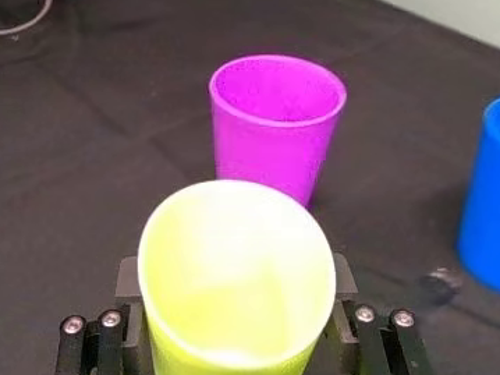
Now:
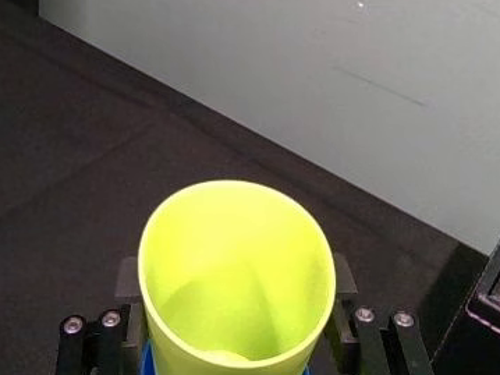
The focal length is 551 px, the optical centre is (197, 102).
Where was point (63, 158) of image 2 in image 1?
[324, 49]
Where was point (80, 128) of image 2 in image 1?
[334, 31]
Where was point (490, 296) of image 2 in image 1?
out of view
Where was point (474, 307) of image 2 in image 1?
out of view
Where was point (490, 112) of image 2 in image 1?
out of view
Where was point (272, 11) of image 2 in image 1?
out of view
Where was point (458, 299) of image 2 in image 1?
out of view
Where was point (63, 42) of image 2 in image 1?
out of view
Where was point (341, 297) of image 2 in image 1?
on the gripper
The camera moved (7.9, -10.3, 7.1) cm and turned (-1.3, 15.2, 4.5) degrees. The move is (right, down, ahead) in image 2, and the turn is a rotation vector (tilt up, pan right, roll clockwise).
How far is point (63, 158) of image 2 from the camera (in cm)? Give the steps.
In image 1: (324, 49)
Lens distortion: small
Corrected for the turn = (324, 49) rotated by (1.3, -15.2, -4.5) degrees = (171, 34)
Disparity in y = 34 − 158 = -124 px
Pixels from centre = 34 − 102 = -68 px
Depth = (focal length × move down − pixels from centre × move ahead) ÷ disparity = (551 × (-10.3) − (-68) × 7.1) ÷ (-124) = (-5675.3 − (-482.8)) ÷ (-124) = -5192.5 ÷ (-124) = 41.9 cm
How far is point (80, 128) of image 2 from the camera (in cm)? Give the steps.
In image 1: (334, 31)
Lens distortion: small
Corrected for the turn = (334, 31) rotated by (1.3, -15.2, -4.5) degrees = (179, 16)
Disparity in y = 16 − 128 = -112 px
Pixels from centre = 16 − 102 = -86 px
Depth = (focal length × move down − pixels from centre × move ahead) ÷ disparity = (551 × (-10.3) − (-86) × 7.1) ÷ (-112) = (-5675.3 − (-610.6)) ÷ (-112) = -5064.7 ÷ (-112) = 45.2 cm
